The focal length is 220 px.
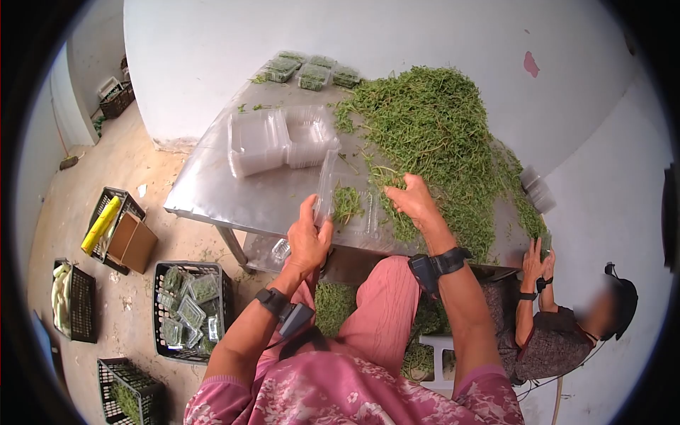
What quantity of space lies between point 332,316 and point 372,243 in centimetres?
76.9

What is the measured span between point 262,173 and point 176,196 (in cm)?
21.5

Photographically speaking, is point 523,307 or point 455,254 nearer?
point 455,254

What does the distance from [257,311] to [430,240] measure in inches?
12.06

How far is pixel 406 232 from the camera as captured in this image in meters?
0.498

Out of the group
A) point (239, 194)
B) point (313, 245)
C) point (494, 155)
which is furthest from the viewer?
point (494, 155)

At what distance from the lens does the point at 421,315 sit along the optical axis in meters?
1.217

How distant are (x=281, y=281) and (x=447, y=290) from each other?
28.4cm

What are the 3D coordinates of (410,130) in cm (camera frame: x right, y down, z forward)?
(19.3, -27.3, 61.7)

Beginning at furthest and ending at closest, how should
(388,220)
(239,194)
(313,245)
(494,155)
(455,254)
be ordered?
(494,155) > (388,220) > (239,194) > (313,245) > (455,254)

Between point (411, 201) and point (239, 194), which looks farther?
point (239, 194)

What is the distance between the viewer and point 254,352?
273mm

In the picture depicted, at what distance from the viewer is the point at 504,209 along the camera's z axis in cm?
71.9

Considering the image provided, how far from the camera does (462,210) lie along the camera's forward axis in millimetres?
584

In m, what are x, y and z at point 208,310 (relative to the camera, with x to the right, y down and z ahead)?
(-0.632, 0.416, 0.774)

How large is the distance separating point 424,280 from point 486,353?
0.165 meters

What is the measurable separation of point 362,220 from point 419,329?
3.488 feet

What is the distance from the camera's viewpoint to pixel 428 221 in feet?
1.098

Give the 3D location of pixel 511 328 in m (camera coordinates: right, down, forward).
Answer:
(0.684, 0.455, 0.629)

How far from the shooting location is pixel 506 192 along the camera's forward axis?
0.776m

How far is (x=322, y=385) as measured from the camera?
0.790ft

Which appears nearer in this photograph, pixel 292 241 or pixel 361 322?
pixel 292 241

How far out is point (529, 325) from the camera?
1.588 ft
